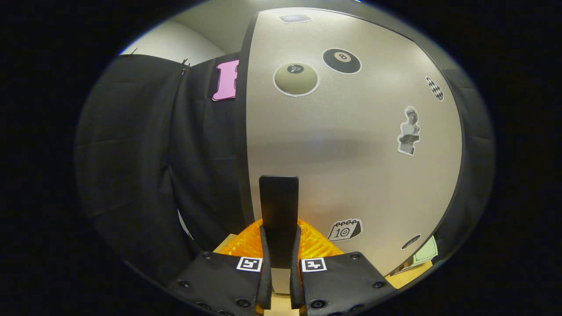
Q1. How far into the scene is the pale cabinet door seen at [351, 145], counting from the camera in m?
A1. 0.125

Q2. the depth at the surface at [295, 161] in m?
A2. 0.137

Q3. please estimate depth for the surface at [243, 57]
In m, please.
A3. 0.128

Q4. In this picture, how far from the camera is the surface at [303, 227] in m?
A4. 0.116

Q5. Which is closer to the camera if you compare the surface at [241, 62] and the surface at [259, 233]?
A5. surface at [259, 233]

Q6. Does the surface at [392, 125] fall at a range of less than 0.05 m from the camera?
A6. No.

